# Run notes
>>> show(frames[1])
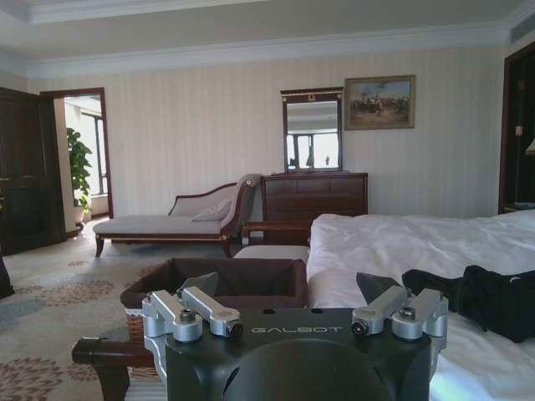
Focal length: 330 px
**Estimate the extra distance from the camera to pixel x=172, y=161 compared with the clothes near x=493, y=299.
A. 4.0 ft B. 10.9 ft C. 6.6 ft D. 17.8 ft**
B.

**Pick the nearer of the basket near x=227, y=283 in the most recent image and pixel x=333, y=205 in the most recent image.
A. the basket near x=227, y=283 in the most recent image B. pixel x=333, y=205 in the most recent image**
A.

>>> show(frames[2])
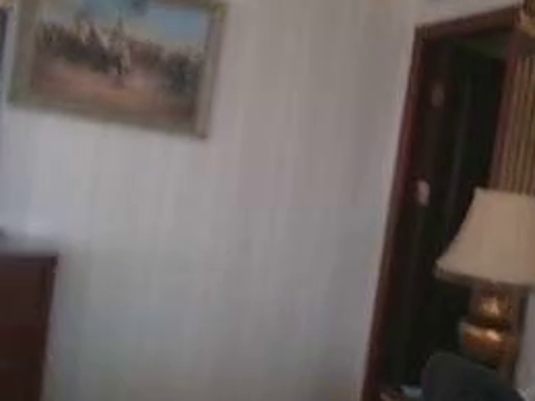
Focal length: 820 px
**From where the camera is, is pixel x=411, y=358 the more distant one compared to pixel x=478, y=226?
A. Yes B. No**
A.

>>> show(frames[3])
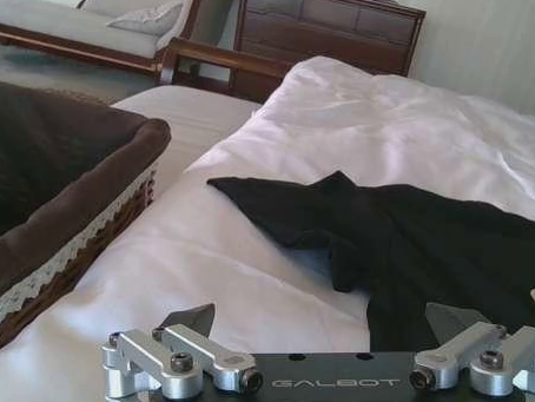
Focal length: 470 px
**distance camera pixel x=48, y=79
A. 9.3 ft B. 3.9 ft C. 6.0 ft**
A.

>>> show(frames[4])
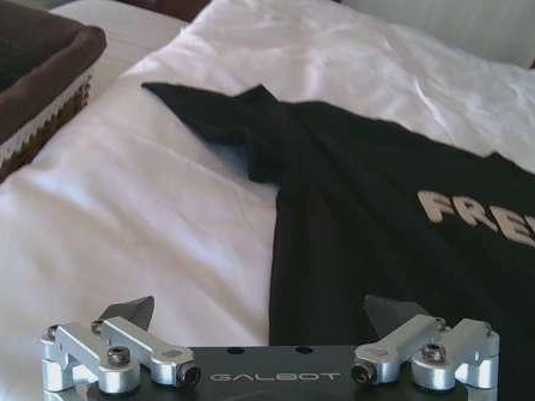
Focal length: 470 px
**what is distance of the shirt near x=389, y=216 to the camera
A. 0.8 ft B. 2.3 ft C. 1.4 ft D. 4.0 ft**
C.

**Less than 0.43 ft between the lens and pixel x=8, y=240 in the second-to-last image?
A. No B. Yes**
A.

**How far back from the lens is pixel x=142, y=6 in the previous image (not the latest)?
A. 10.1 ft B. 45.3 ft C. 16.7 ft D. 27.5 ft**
A.

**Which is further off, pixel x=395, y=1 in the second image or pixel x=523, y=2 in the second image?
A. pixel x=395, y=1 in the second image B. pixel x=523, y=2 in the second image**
A.

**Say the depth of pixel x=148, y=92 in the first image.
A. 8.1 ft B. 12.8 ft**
B.

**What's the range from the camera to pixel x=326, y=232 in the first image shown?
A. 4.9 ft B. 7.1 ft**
A.

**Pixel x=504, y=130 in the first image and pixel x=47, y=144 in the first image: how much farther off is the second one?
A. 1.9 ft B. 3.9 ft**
A.

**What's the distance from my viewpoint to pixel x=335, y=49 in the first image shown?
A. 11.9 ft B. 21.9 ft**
A.

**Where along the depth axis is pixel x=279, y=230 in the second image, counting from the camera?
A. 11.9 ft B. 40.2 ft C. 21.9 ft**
A.

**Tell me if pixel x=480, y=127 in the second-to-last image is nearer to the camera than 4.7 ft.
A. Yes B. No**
A.

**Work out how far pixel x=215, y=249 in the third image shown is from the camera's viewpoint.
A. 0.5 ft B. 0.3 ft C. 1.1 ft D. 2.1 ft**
C.

